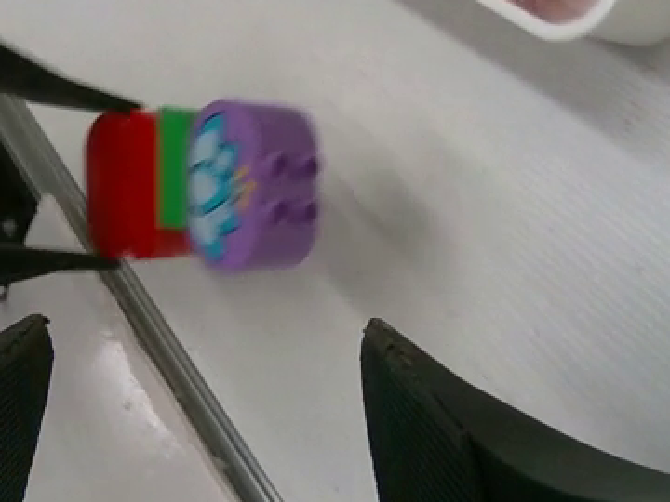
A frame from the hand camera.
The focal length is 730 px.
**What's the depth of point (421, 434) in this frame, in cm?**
It's 10.4 centimetres away.

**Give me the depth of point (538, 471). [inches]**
I'd estimate 3.1 inches.

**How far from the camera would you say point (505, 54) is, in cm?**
Close to 33.2 centimetres.

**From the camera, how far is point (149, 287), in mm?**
Looks like 508 millimetres.

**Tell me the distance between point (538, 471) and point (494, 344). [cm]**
26.9 centimetres

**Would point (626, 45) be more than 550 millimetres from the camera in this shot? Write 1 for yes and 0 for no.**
0

